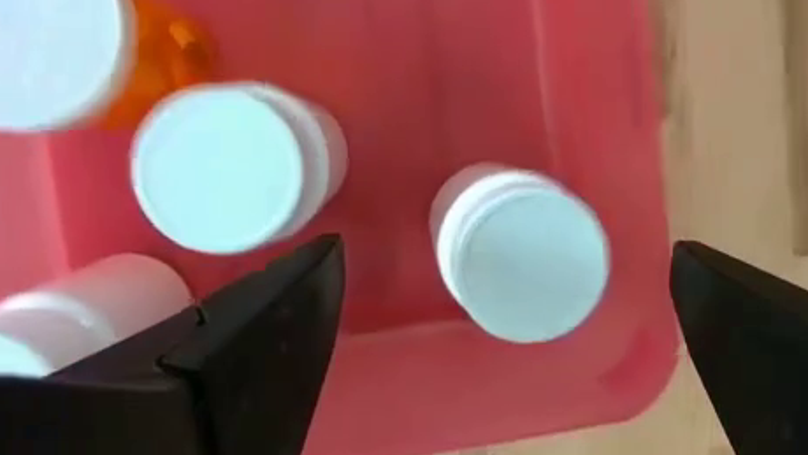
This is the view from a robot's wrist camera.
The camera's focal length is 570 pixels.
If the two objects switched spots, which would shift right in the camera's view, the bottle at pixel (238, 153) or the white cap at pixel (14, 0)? The white cap.
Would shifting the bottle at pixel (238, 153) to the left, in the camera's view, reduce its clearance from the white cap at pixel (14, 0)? Yes.
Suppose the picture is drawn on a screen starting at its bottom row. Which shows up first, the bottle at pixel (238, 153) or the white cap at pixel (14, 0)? The bottle.
